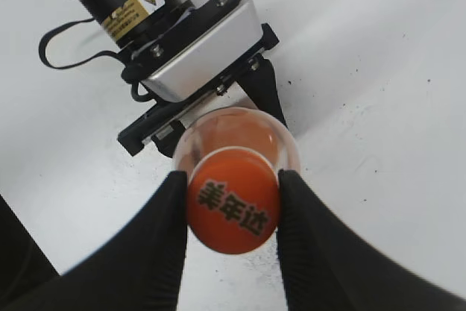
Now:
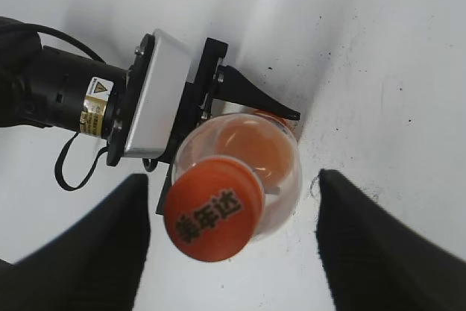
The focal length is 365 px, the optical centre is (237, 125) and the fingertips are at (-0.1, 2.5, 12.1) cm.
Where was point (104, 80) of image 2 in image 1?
out of view
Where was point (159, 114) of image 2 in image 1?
[200, 68]
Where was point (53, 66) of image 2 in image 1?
out of view
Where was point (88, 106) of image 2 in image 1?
[128, 6]
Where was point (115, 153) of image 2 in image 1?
[137, 73]
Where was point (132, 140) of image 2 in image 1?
[162, 74]
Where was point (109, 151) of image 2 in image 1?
[126, 65]
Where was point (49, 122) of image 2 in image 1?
out of view
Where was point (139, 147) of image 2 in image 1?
[164, 83]
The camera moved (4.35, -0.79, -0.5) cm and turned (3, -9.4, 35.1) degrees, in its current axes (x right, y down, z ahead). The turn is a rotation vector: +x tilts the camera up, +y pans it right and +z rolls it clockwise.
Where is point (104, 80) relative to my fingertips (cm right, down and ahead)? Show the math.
In image 1: out of view, so can't triangulate
Depth ≈ 25.9 cm
Right of the camera = (x - centre x) · depth / focal length = (104 - 237) · 25.9 / 365 = -9.4 cm
Down from the camera = (y - centre y) · depth / focal length = (80 - 125) · 25.9 / 365 = -3.2 cm
Offset = (right, down, depth) - fingertips = (-9.4, -3.2, 25.9) - (-0.1, 2.5, 12.1) = (-9.3, -5.7, 13.8) cm
Would closing now pinch that exact spot? no
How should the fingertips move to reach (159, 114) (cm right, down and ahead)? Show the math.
In image 1: (200, 68)
Lens distortion: small
Without the rotation = (200, 68) rotated by (-3, 9.4, -35.1) degrees = (236, 100)
Parallax in x = 236 - 159 = 77 px
Pixels from centre = 236 - 237 = -1 px
Depth = (focal length · move right - pixels from centre · move ahead) / parallax = (365 · 4.35 - (-1) · (-0.5)) / 77 = (1587.75 - 0.5) / 77 = 1587.25 / 77 = 20.6 cm
Right of the camera = (x - centre x) · depth / focal length = (159 - 237) · 20.6 / 365 = -4.4 cm
Down from the camera = (y - centre y) · depth / focal length = (114 - 125) · 20.6 / 365 = -0.6 cm
Offset = (right, down, depth) - fingertips = (-4.4, -0.6, 20.6) - (-0.1, 2.5, 12.1) = (-4.3, -3.1, 8.5) cm
Would closing now pinch that exact spot? no
